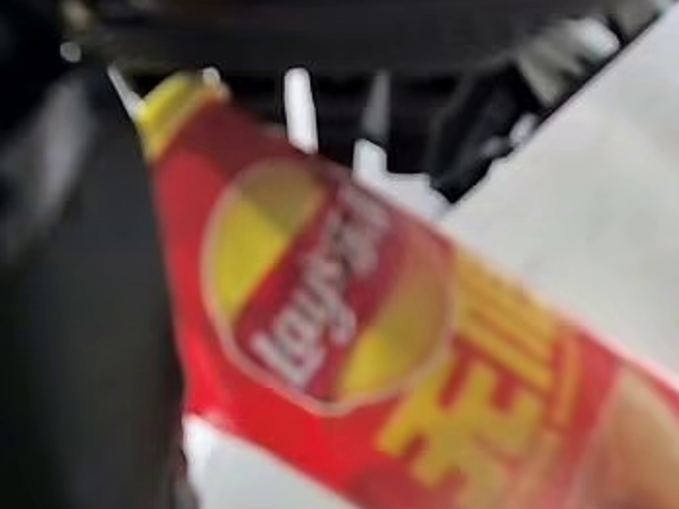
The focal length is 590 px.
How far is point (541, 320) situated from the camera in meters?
0.141

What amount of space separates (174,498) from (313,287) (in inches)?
1.74

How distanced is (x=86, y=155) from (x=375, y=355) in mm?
73

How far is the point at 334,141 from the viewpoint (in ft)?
0.440

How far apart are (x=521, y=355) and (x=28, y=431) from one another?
0.098 meters

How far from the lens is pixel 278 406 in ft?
0.383

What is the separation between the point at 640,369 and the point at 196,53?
12.9 centimetres

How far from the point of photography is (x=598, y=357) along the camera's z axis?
14.1 cm

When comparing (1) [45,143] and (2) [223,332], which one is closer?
(1) [45,143]

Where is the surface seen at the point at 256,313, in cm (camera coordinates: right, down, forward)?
(-1.6, 1.1, 11.6)

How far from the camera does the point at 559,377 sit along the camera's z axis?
13.4 centimetres

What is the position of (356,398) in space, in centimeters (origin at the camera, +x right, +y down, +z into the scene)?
(0.3, 2.8, 12.0)

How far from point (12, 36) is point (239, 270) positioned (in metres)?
0.066

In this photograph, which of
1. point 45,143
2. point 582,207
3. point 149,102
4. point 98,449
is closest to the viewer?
point 45,143

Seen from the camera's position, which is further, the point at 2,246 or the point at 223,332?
the point at 223,332

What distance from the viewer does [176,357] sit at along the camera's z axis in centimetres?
9.2

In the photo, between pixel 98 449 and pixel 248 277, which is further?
pixel 248 277

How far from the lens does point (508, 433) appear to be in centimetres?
12.8

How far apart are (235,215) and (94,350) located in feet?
0.156

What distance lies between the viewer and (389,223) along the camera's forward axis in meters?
0.133

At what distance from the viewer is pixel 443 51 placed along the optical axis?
67 millimetres

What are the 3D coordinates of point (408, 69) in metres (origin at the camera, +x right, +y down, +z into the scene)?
(0.009, -0.023, 0.072)

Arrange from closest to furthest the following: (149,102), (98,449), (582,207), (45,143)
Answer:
(45,143)
(98,449)
(149,102)
(582,207)
